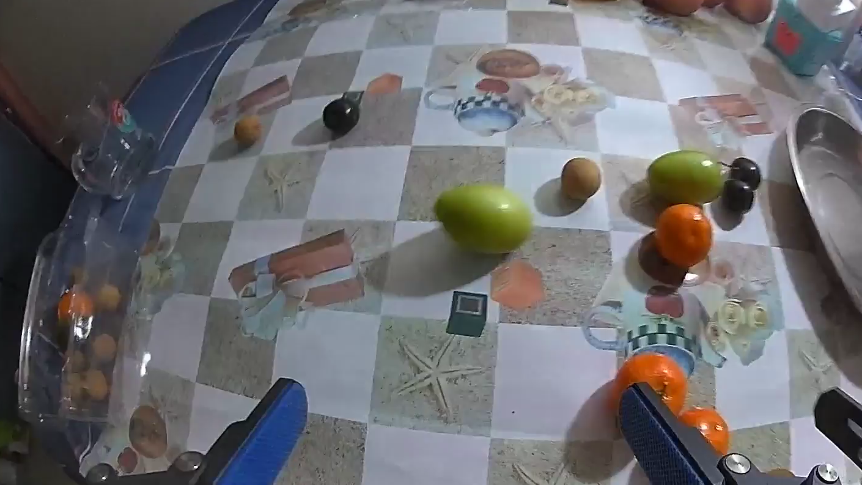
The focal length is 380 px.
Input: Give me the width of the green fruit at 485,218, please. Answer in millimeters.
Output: ~34 millimeters
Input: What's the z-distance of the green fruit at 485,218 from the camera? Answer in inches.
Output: ~7.1 inches
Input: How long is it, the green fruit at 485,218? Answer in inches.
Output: ~1.9 inches
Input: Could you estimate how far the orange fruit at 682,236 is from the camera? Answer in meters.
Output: ~0.174 meters
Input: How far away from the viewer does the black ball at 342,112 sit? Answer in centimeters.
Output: ~25.5 centimeters
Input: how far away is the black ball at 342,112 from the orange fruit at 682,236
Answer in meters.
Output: ~0.243 meters
